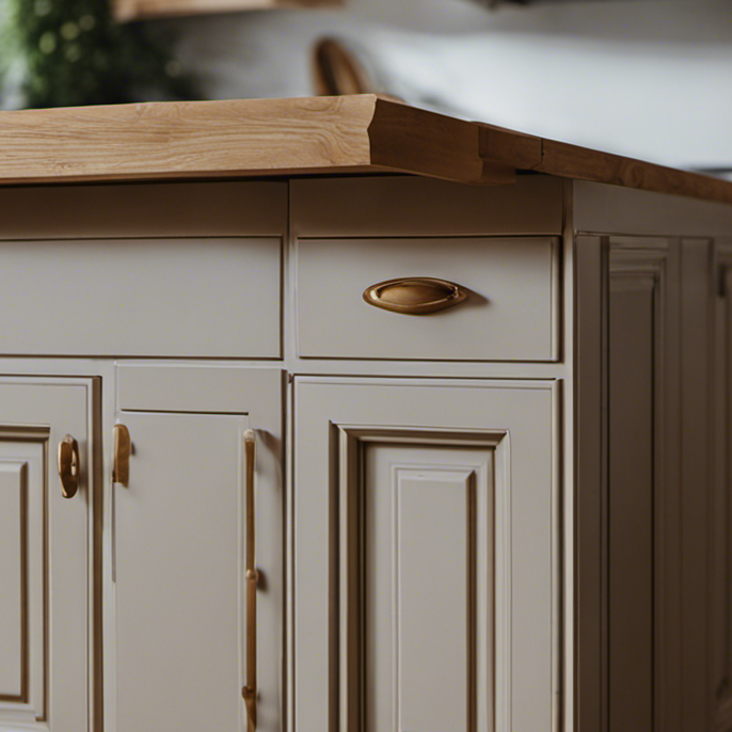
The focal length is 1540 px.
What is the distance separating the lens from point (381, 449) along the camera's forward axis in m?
1.73

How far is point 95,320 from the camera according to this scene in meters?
1.84

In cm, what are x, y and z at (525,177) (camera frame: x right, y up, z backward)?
(17, 20, -167)

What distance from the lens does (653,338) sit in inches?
77.2

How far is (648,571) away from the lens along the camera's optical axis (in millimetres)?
1946

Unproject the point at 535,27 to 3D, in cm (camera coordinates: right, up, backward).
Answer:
(46, 93, -430)

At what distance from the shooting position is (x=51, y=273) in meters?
1.85

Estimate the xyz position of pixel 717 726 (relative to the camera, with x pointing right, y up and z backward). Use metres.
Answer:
(0.52, -0.53, -2.26)

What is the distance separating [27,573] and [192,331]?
371 mm

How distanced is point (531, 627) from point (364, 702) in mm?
221

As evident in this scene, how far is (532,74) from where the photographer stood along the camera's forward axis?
431 cm

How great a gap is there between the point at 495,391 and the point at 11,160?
58 cm

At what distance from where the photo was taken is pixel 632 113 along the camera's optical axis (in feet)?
13.8

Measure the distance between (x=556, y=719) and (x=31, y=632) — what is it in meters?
0.66

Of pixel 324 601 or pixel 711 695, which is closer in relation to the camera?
pixel 324 601

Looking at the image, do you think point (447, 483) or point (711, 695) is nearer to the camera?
point (447, 483)

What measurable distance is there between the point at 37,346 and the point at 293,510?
0.38 meters

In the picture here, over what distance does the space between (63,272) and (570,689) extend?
77 centimetres

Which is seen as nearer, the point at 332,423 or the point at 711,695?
the point at 332,423

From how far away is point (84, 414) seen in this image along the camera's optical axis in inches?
72.3

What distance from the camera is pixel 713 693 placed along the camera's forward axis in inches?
88.0
